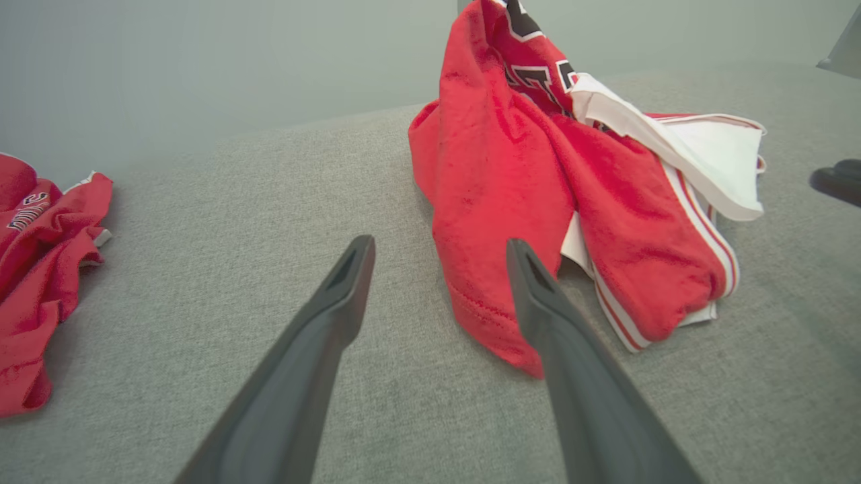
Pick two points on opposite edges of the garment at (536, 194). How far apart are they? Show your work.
Actual size ≈ 19.3 cm
Edges: (409, 129), (729, 293)
Size in the image = √((729 − 409)² + (293 − 129)²) = 360 px
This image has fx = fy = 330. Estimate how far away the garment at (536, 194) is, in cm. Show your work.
Depth = focal length × actual size ÷ size in the image = 330 × 19.3 ÷ 360 = 17.7 cm
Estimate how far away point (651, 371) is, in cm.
14.3
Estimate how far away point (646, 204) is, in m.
0.155
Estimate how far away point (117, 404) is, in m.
0.147
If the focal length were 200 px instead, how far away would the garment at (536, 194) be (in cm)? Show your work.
Depth = focal length × actual size ÷ size in the image = 200 × 19.3 ÷ 360 = 10.7 cm
